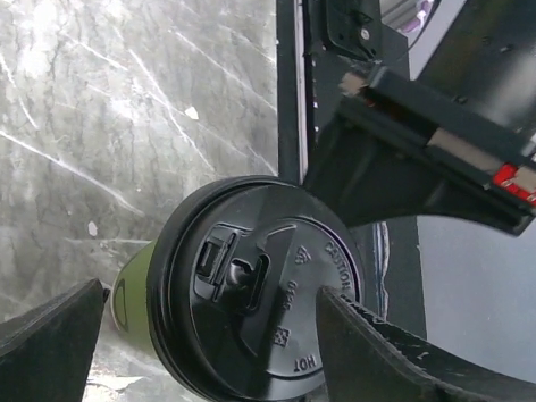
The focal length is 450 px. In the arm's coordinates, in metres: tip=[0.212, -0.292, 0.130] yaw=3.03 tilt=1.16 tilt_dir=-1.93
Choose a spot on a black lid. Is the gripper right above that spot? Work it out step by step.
Black lid: pixel (256, 245)
Where the gripper would land: (208, 295)
Gap right in the image: about 0.014 m
Gap up in the image: about 0.017 m
Image right, in the arm's axes = (cos(yaw), sin(yaw)) = (cos(3.03), sin(3.03)) = (-0.994, 0.111)
Image up, in the arm's axes = (-sin(yaw), cos(yaw)) = (-0.111, -0.994)
Move = gap right * image right + gap up * image up = 0.014 * (-0.994, 0.111) + 0.017 * (-0.111, -0.994) = (-0.016, -0.015) m
Target = tip + move = (0.212, -0.292) + (-0.016, -0.015) = (0.196, -0.307) m
Distance to move = sqrt((-0.016)^2 + (-0.015)^2) = 0.022 m
Lined up (within 0.02 m)? 0.022 >= 0.02, so no
